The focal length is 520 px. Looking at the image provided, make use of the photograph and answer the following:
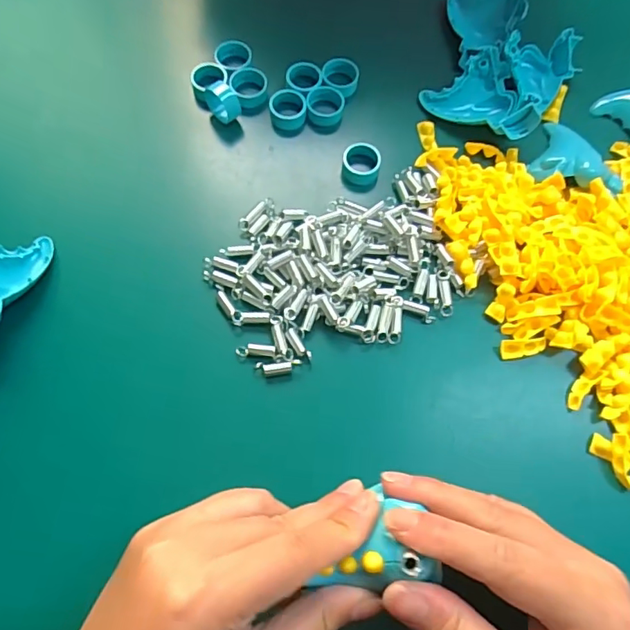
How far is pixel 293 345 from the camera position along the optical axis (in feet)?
0.99

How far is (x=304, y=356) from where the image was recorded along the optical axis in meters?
0.30

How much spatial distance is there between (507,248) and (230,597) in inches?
9.34

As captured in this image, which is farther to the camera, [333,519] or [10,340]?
[10,340]

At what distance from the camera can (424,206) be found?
332 mm

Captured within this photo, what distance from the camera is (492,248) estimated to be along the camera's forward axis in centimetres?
31.6

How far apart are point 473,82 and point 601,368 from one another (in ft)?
0.69

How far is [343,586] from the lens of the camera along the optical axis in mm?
216

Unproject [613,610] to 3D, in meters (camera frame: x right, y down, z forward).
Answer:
(0.106, 0.105, 0.186)

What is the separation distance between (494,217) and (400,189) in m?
0.06

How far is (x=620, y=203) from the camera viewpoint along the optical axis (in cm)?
33.3

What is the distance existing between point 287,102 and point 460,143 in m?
0.12

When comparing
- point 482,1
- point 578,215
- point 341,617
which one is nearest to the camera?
point 341,617

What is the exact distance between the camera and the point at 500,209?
31.8 centimetres

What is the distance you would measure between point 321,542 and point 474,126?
289 mm

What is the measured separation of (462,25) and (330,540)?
0.38 metres

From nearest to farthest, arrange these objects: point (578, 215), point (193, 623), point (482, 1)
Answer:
1. point (193, 623)
2. point (578, 215)
3. point (482, 1)

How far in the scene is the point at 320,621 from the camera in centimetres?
20.8

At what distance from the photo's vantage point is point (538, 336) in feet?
1.02

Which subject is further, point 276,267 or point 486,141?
point 486,141

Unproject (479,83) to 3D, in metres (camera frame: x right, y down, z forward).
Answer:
(0.115, -0.163, 0.368)

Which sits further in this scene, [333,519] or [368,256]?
[368,256]

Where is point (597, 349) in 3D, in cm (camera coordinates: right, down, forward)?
(16.5, 2.0, 30.6)
